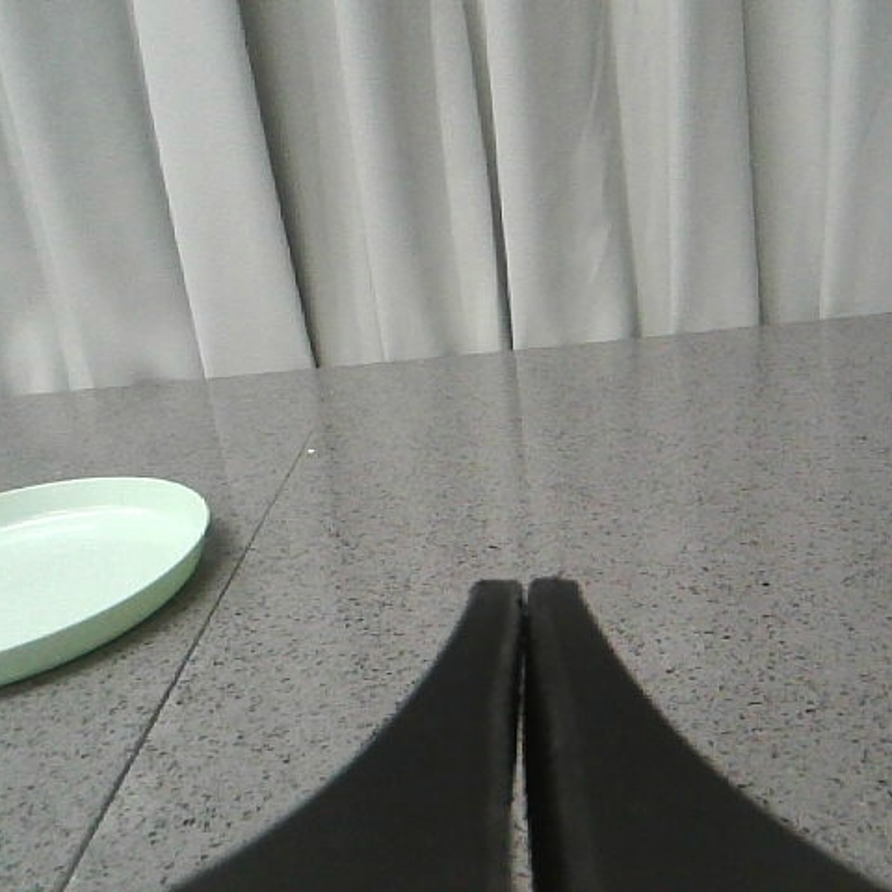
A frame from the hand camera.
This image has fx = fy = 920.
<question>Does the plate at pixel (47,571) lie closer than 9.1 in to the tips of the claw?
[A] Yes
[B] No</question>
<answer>B</answer>
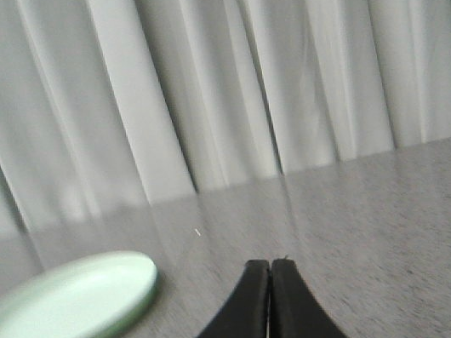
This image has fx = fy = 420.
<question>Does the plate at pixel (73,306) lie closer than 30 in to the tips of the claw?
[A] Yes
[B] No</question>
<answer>A</answer>
